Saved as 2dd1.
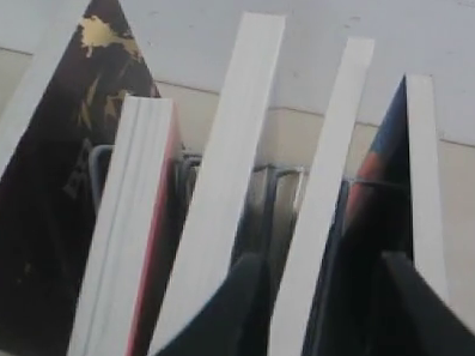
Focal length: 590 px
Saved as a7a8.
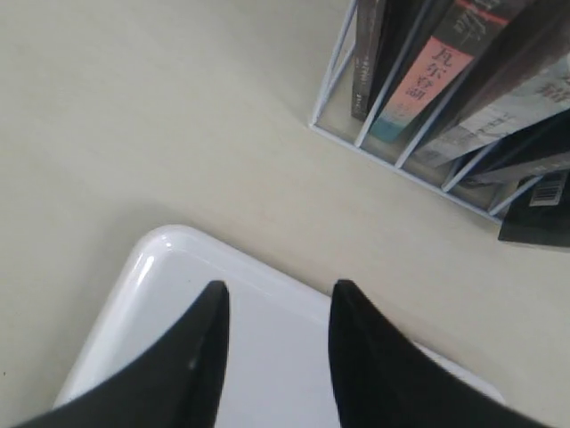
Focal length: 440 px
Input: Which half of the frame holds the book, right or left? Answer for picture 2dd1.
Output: left
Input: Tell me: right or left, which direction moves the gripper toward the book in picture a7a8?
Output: right
